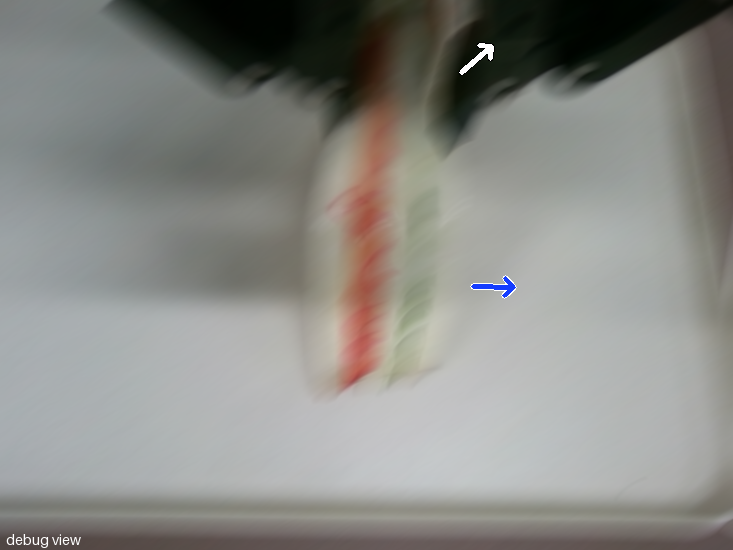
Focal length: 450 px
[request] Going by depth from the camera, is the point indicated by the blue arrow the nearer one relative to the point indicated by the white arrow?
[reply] No
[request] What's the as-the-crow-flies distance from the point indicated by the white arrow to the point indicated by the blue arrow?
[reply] Looks like 13.9 cm.
